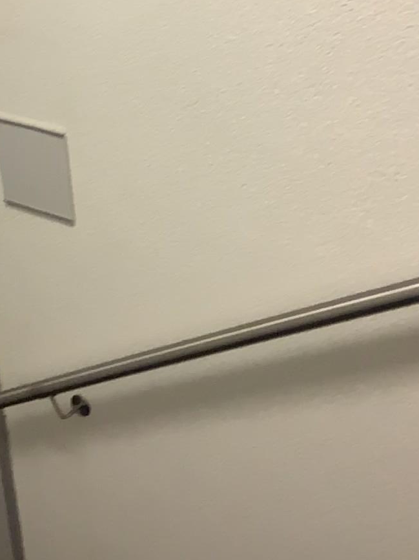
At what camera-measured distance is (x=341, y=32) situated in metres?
1.69

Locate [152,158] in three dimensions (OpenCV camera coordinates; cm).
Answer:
(-11, -24, 205)

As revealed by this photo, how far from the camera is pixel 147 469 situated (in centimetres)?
253

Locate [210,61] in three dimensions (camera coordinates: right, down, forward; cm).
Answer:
(0, -40, 186)

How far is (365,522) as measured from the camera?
219cm

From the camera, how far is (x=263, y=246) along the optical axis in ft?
6.55

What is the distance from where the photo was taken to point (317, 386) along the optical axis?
2.10m

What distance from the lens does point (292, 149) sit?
1854 millimetres

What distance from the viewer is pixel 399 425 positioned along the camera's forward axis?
2.03 meters

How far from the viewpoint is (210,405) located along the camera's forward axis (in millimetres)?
2304

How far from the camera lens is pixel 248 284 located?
206cm
